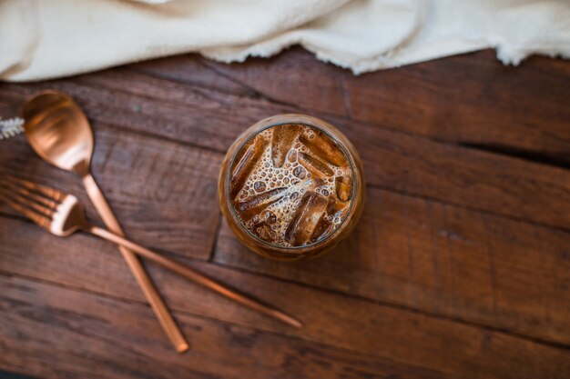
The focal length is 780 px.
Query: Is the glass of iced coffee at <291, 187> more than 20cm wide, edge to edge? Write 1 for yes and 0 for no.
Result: 0
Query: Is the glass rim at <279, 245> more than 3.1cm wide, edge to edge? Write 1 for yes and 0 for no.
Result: 1
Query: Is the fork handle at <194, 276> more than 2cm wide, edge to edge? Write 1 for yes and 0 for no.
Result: 0
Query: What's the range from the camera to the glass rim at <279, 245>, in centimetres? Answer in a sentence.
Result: The depth of the glass rim at <279, 245> is 43.7cm.
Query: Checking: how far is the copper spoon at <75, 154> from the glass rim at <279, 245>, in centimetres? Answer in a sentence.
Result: The direct distance between the copper spoon at <75, 154> and the glass rim at <279, 245> works out to 16.1cm.
